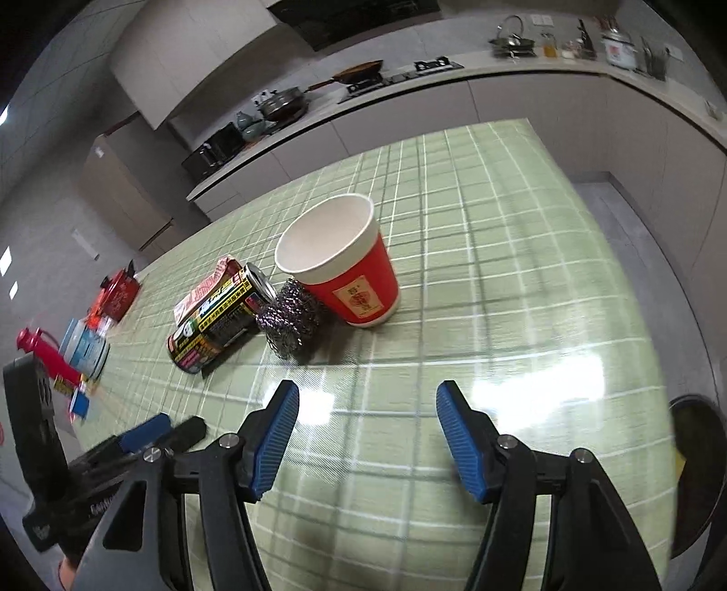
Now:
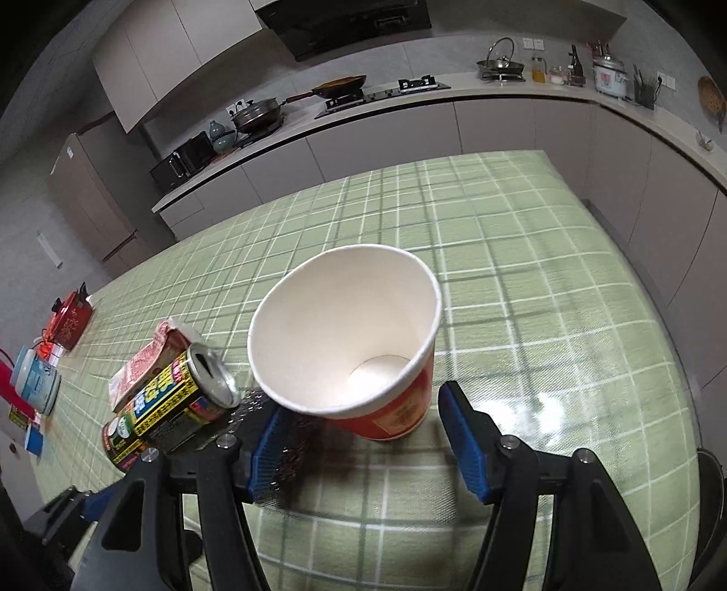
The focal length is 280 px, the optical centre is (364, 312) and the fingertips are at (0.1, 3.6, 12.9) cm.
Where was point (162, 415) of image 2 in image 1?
[223, 310]
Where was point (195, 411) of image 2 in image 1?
[248, 304]
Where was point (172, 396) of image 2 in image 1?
[232, 295]
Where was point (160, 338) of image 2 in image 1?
[221, 267]
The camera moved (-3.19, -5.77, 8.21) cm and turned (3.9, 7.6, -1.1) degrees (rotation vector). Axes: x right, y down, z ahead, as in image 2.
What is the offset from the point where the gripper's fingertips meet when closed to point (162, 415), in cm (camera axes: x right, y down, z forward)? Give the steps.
Same point in image 1: (223, 310)
Lens distortion: too large to triangulate
Depth by eye ≈ 14.2 cm
Right of the camera ≈ -13.6 cm
Down from the camera ≈ 6.9 cm
From the fingertips = (right, down, depth) - fingertips = (-13.6, 6.9, 14.2) - (0.1, 3.6, 12.9) = (-13.7, 3.3, 1.3) cm
Between the fingers? no
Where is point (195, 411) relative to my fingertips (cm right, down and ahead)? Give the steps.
Same point in image 1: (248, 304)
Lens distortion: too large to triangulate
Depth by eye ≈ 15.0 cm
Right of the camera ≈ -11.1 cm
Down from the camera ≈ 6.5 cm
From the fingertips = (right, down, depth) - fingertips = (-11.1, 6.5, 15.0) - (0.1, 3.6, 12.9) = (-11.2, 2.9, 2.1) cm
Between the fingers? no
